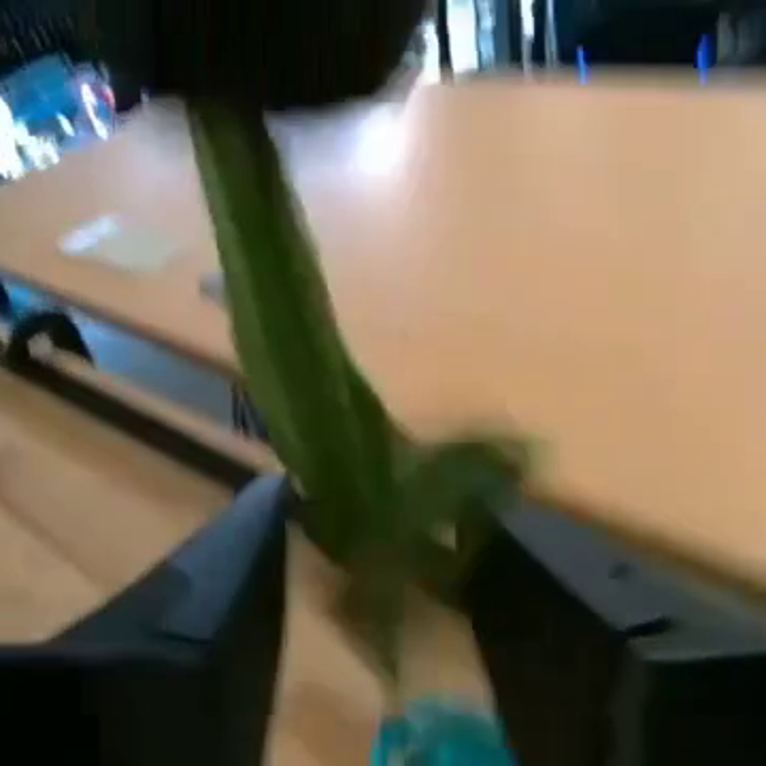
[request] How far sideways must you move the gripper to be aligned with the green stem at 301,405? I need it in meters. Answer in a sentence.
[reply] Laterally, the green stem at 301,405 lies away from the gripper tips by 0.013 m left.
